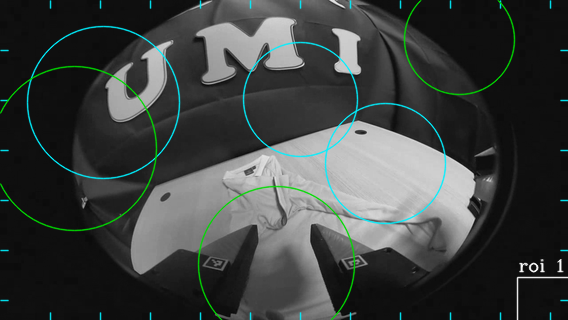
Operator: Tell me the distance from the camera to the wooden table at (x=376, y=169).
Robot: 31.8 centimeters
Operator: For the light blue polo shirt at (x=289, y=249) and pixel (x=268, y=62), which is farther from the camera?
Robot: pixel (x=268, y=62)
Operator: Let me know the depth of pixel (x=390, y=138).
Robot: 45.2 centimeters
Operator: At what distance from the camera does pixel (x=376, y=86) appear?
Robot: 53.7 centimeters
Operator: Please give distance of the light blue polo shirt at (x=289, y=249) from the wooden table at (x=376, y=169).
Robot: 30.6 centimeters
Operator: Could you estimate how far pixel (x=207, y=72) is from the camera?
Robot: 28.2 centimeters
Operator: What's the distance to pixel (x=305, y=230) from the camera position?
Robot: 21.2 centimeters
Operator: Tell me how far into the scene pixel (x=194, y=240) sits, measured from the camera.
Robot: 21.5 centimeters
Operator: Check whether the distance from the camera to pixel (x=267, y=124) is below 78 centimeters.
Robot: yep
